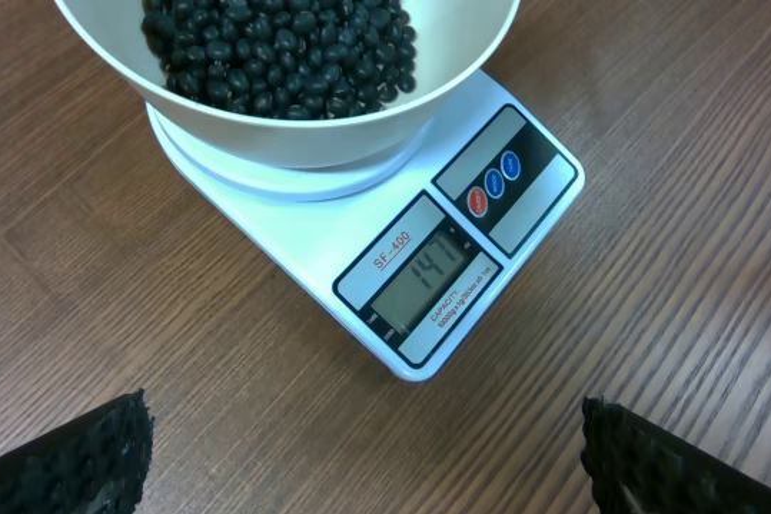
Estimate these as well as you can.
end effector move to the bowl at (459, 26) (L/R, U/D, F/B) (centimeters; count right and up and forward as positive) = 4, 7, 16
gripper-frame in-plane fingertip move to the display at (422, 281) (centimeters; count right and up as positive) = 2, -3
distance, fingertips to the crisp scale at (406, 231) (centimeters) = 14
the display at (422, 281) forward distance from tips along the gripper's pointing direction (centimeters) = 12
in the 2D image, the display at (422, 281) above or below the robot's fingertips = above
